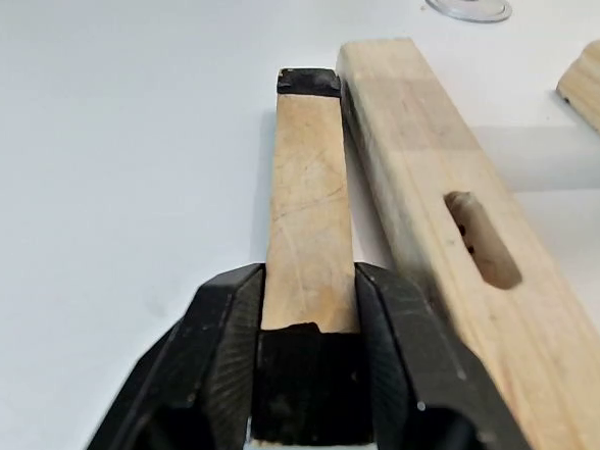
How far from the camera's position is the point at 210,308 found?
66 millimetres

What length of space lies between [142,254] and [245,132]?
0.08m

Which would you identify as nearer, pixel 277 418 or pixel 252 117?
pixel 277 418

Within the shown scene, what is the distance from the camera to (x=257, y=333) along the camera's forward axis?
0.261 feet

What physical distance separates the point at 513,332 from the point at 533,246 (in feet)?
0.10

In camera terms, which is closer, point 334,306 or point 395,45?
point 334,306

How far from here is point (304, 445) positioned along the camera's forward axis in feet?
0.22

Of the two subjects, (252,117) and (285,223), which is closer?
(285,223)

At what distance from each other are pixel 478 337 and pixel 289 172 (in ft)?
0.26

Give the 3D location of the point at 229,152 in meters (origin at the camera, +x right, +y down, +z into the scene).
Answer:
(-0.034, -0.034, 0.152)

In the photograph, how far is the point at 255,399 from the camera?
0.232ft

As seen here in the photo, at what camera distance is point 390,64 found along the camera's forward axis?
160mm

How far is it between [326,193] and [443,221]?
0.129ft

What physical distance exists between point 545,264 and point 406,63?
0.389ft

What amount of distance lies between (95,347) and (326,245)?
0.261 ft

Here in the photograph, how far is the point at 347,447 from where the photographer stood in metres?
0.07

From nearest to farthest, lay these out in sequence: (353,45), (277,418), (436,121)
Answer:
(277,418)
(436,121)
(353,45)

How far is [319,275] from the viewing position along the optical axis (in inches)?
3.52

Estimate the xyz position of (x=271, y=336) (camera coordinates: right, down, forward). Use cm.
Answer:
(-0.7, 2.9, 7.9)

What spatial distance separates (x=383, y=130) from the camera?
0.417ft

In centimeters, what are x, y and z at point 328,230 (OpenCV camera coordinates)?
(0.9, 0.2, 10.0)

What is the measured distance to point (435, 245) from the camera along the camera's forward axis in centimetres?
9.2

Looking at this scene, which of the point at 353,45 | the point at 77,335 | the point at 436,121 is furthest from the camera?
the point at 353,45
